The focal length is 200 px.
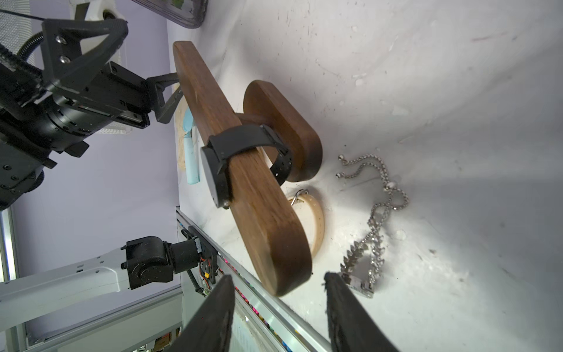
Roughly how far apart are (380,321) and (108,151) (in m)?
0.783

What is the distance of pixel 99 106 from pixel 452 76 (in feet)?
1.024

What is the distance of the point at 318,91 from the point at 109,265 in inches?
18.15

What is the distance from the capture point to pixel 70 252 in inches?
22.87

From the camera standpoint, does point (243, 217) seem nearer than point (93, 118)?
Yes

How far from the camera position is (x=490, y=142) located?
9.3 cm

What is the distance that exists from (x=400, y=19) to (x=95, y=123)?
0.325 m

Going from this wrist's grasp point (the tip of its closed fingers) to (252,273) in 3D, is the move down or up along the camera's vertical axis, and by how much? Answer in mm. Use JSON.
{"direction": "down", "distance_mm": 89}

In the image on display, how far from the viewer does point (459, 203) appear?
0.103m

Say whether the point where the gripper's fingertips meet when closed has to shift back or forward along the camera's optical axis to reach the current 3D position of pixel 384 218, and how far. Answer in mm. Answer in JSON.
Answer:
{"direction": "forward", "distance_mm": 37}

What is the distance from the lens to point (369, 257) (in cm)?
14.3

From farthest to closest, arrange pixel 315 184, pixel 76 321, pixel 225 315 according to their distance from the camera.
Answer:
pixel 76 321
pixel 315 184
pixel 225 315

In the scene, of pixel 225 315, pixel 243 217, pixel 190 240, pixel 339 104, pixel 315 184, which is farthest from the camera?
pixel 190 240

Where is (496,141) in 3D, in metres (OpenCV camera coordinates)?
(0.102, -0.013, 0.092)

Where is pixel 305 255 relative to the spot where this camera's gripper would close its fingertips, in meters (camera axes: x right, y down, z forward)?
(0.013, -0.012, 0.002)

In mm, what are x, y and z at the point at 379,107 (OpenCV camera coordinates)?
(68, -40, 132)

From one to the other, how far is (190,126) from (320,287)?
0.382 metres

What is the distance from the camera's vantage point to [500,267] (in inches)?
3.67

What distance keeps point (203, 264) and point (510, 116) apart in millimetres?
518

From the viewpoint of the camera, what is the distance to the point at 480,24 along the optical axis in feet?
0.306

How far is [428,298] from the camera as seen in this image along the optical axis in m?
0.117

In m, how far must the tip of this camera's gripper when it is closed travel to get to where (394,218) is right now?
0.086

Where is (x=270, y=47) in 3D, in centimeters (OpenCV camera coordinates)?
(-0.8, -12.9, 22.0)

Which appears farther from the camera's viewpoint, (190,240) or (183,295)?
(183,295)

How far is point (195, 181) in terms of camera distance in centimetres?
46.2

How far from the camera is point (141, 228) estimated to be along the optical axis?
26.84 inches
